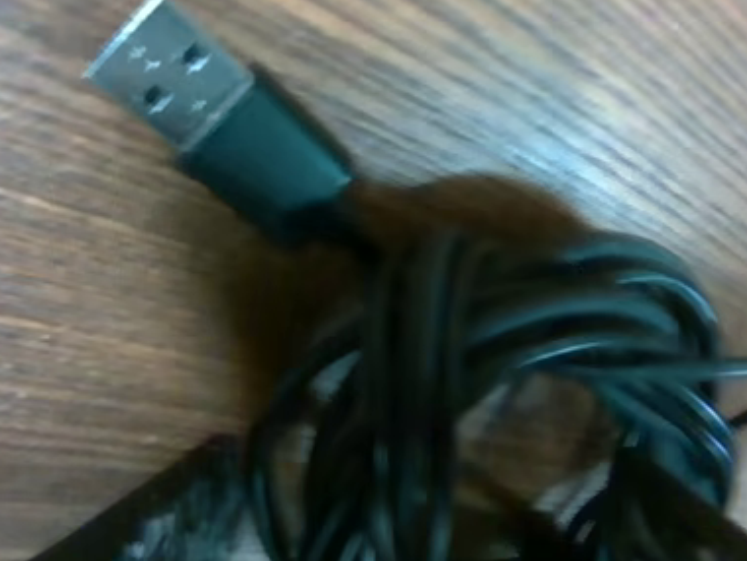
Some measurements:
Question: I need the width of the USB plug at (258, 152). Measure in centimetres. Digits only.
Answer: 1.5

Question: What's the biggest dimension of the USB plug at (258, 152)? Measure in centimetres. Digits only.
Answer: 3.4

